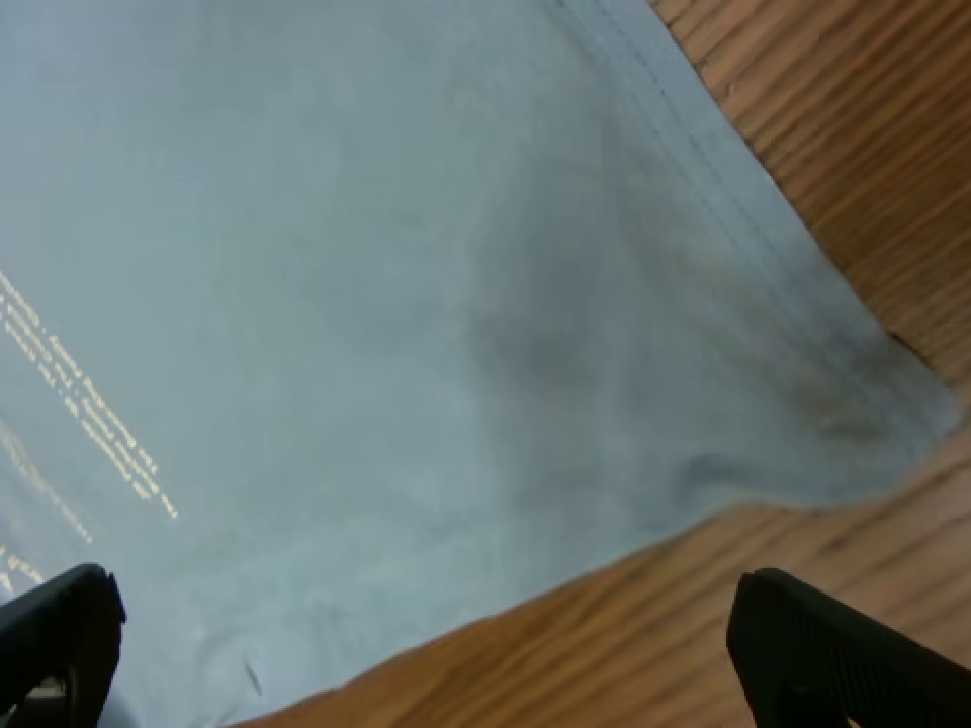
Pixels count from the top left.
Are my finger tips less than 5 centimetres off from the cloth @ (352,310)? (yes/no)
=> no
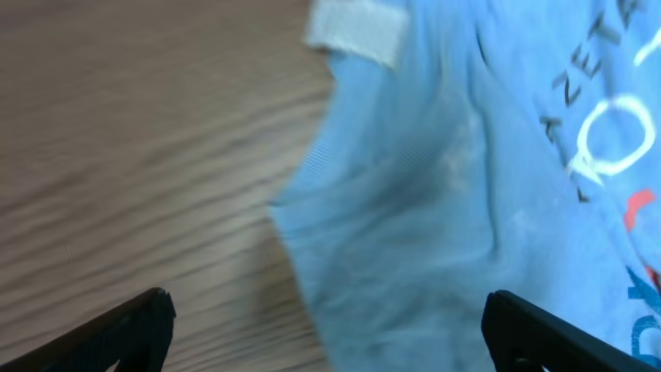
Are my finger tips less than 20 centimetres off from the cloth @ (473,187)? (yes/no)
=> yes
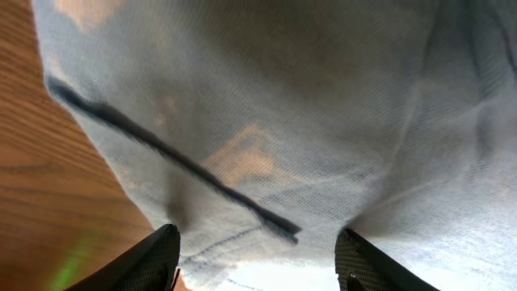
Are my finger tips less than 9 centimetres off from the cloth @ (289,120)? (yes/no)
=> yes
